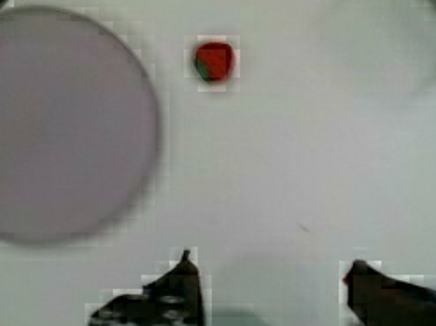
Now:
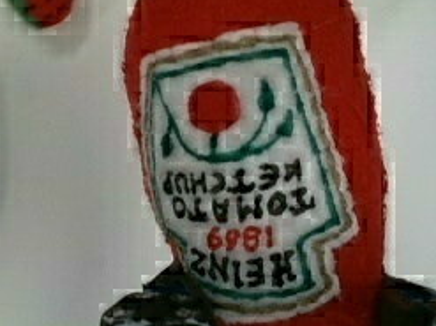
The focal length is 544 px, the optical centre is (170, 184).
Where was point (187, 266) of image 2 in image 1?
moved
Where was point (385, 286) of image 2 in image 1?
on the gripper
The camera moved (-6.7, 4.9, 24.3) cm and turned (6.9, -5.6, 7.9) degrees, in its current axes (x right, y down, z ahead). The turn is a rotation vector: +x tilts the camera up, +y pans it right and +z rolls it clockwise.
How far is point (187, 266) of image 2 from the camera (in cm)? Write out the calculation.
Same point in image 1: it moved, so can't triangulate
Depth by eye ≈ 15.8 cm
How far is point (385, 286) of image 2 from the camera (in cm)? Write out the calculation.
Same point in image 1: it moves with the camera, so can't triangulate
Depth by eye ≈ 14.8 cm
